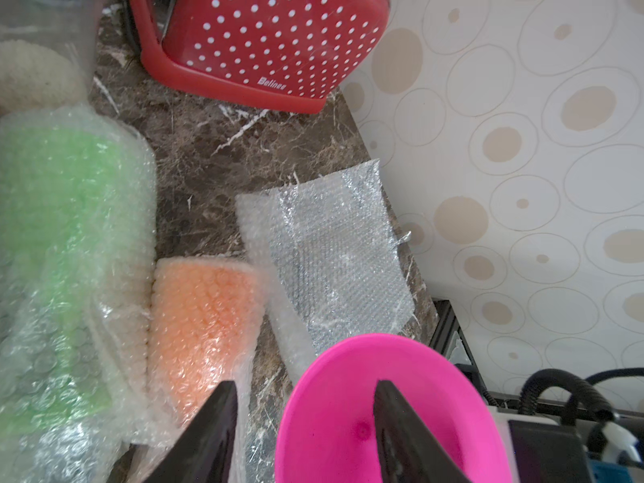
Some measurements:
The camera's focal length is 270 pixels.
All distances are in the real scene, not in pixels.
What distance separates the spot at pixel (188,286) from the spot at pixel (359,51)?
Answer: ~34.1 centimeters
The spot at pixel (624,360) and the spot at pixel (188,286): which one is nearer to the camera?
Answer: the spot at pixel (188,286)
Of the spot at pixel (188,75) and the spot at pixel (359,51), which one is farther from the camera?
Answer: the spot at pixel (359,51)
